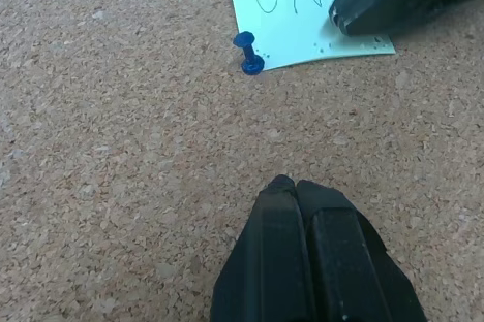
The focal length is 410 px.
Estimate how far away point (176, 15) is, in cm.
14.9
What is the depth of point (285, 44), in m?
0.14
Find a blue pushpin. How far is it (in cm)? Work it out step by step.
Pixel: (252, 65)
Opposite edges: (239, 33), (256, 74)
Size in pixels = sqrt((256 - 239)^2 + (74 - 33)^2) = 44 px
Actual size ≈ 1.4 cm
Distance = focal length * actual size / size in pixels = 410 * 1.4 / 44 = 13.0 cm
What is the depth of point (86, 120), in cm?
12.2
